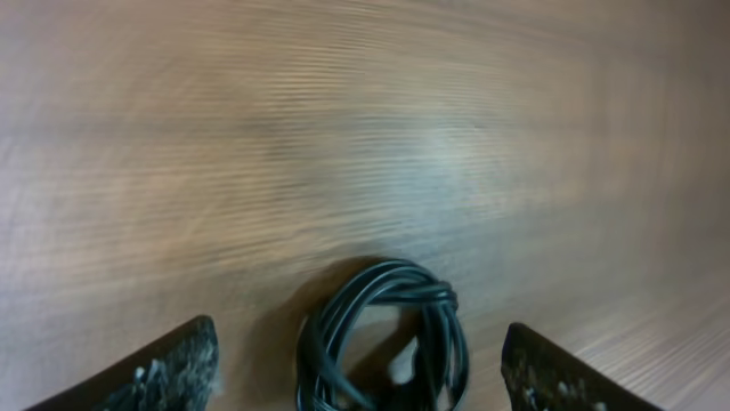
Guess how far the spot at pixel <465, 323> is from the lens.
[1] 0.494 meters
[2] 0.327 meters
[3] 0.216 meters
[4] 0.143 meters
3
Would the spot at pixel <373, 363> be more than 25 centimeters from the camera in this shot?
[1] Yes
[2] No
2
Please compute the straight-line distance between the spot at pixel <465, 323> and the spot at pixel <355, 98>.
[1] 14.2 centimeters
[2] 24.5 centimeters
1
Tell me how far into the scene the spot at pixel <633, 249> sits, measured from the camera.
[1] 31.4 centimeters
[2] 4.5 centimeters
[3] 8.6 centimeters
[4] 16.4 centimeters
1
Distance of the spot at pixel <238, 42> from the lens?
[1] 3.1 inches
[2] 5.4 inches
2
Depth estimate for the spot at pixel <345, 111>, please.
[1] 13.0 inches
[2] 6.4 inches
2
